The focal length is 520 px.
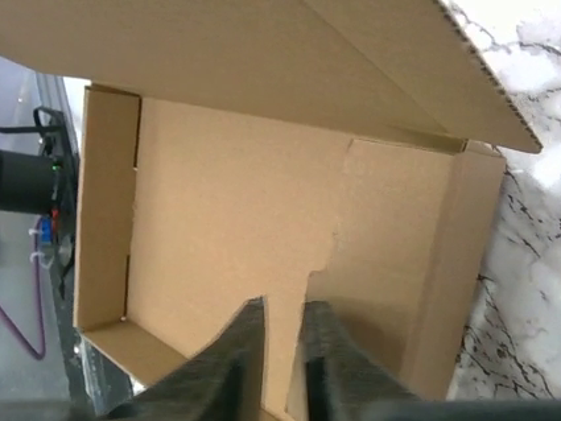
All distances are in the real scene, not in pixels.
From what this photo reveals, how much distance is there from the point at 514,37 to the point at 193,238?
0.166 meters

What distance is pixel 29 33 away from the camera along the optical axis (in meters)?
0.184

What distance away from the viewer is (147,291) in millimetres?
290

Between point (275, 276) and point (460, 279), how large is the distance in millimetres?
91

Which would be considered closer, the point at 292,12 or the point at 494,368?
the point at 292,12

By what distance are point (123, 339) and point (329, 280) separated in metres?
0.177

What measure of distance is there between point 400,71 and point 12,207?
0.528 m

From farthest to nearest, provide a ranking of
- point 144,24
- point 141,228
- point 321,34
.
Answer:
point 141,228 > point 144,24 > point 321,34

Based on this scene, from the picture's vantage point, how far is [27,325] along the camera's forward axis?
0.644 m

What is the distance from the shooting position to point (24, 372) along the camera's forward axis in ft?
2.085

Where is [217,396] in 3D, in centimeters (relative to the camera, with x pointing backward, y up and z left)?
(-7.9, -2.9, 1.0)

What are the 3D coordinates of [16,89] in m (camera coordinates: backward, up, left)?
(-0.792, 0.177, 0.387)

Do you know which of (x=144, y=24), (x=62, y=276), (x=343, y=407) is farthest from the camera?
(x=62, y=276)

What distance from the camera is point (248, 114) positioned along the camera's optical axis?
22.7cm

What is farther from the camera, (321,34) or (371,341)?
(371,341)

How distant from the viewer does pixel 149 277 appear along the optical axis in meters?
0.288

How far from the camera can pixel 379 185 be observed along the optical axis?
0.138 m

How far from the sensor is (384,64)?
96 mm

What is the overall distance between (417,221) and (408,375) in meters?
0.043

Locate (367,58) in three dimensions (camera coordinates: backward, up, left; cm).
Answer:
(-9.7, 2.8, -1.6)

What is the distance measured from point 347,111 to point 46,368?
527 millimetres

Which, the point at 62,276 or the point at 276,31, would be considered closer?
the point at 276,31

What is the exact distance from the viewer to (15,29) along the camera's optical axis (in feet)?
0.605
